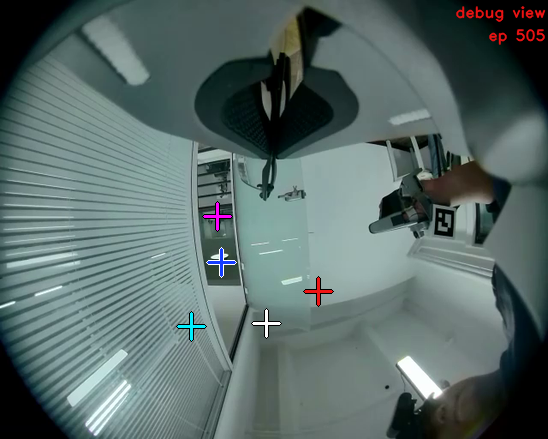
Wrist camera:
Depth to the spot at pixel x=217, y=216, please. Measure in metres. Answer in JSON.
{"value_m": 2.24}
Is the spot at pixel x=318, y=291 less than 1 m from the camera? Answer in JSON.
{"value": false}
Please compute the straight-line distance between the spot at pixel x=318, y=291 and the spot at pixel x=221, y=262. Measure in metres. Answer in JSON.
{"value_m": 1.79}
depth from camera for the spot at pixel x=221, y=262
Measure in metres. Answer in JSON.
{"value_m": 2.33}
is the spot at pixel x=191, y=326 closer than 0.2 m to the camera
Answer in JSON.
{"value": false}
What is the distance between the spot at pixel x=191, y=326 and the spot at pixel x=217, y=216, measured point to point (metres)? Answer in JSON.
{"value_m": 1.95}
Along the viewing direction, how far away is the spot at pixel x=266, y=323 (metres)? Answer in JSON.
{"value_m": 1.79}
